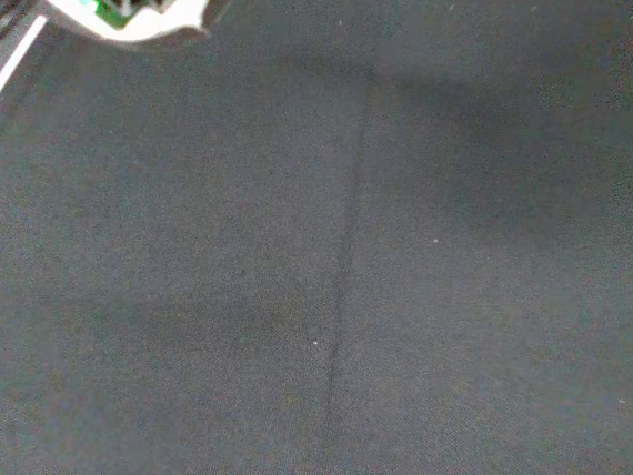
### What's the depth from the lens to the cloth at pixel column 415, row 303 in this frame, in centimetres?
23.8 cm

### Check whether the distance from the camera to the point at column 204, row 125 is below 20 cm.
no

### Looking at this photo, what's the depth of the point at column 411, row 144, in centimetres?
28.0 cm

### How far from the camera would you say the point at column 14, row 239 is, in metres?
0.241 m

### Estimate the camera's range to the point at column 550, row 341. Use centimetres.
23.3 cm

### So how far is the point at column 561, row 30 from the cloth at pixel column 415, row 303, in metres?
0.176 m

